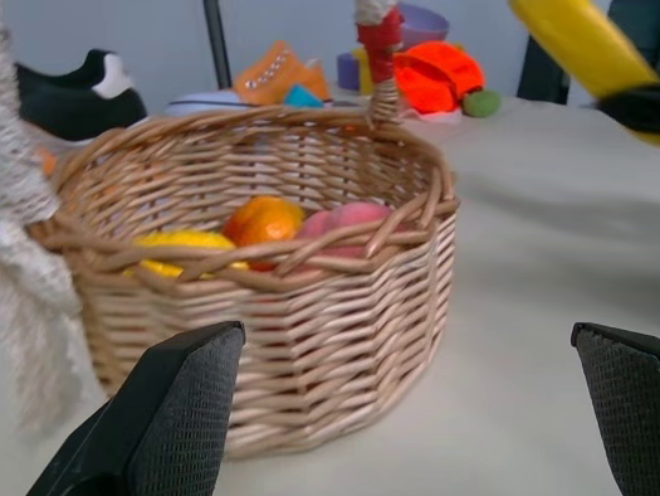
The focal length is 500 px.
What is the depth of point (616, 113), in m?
0.27
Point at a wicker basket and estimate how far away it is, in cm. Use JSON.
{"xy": [343, 330], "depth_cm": 19.5}
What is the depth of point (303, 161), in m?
0.32
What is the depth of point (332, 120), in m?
0.30
